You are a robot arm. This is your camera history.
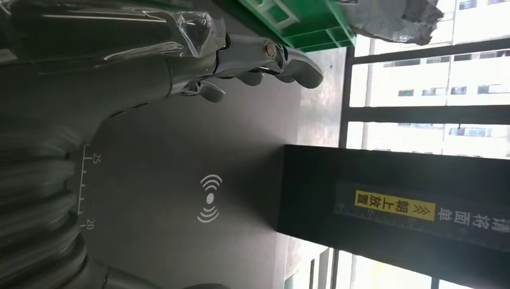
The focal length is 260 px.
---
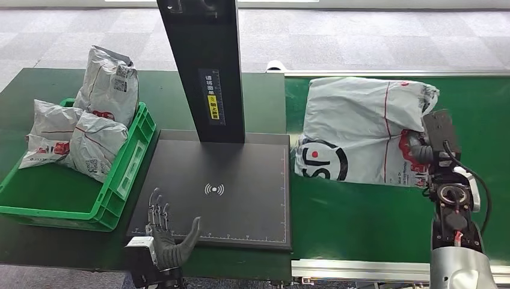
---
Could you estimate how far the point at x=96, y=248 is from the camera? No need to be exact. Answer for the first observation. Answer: around 17 centimetres
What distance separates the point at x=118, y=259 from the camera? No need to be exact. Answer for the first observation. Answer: around 18 centimetres
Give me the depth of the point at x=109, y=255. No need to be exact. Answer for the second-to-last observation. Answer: around 18 centimetres
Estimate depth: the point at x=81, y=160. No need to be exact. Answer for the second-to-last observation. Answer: around 16 centimetres
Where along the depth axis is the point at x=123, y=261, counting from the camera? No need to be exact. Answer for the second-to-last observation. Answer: around 18 centimetres
